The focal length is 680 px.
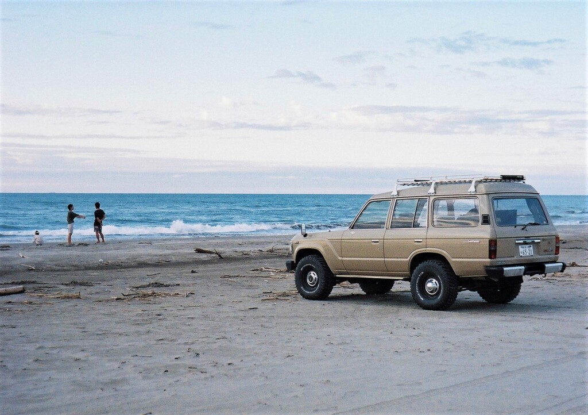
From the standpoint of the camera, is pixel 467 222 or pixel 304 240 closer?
pixel 467 222

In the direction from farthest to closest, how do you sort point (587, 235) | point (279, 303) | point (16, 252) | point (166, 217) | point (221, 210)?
point (221, 210), point (166, 217), point (587, 235), point (16, 252), point (279, 303)

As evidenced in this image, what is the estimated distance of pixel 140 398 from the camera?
590 centimetres

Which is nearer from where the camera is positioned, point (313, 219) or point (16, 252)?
point (16, 252)

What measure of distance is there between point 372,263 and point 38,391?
666 centimetres

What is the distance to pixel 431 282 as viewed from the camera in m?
10.7

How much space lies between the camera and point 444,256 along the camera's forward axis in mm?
10625

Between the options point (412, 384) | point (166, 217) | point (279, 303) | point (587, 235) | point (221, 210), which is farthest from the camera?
point (221, 210)

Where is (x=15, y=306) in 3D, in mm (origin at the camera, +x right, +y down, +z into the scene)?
(-4606, 1640, 11180)

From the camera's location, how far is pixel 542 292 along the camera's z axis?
43.4 feet

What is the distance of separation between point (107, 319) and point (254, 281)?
19.3 feet

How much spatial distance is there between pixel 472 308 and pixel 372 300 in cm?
188

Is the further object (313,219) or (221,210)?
(221,210)

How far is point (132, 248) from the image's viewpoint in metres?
24.8

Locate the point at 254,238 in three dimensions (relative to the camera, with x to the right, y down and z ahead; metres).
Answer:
(-1.92, 1.53, 32.91)

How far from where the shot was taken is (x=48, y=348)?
310 inches

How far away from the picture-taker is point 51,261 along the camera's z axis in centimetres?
2000

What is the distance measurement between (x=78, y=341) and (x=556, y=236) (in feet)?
24.6

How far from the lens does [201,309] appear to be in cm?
1102

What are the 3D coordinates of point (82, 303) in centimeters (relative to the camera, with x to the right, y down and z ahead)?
(-367, 166, 1173)

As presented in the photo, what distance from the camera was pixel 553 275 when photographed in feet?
52.5

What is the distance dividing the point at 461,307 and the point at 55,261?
43.6ft

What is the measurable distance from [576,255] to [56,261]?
1679 centimetres
